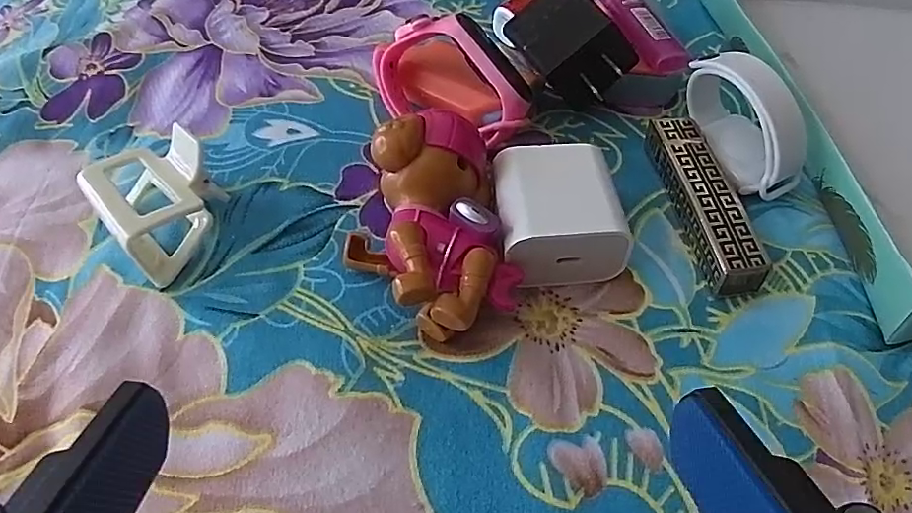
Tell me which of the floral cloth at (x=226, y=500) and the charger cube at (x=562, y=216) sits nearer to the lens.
The floral cloth
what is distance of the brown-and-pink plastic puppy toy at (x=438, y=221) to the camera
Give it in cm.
~19.1 cm
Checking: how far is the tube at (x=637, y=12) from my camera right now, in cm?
~25.7 cm
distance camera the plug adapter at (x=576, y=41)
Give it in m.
~0.233 m
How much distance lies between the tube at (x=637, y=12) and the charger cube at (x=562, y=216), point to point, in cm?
~13.0 cm
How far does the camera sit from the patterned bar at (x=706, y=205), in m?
~0.198 m
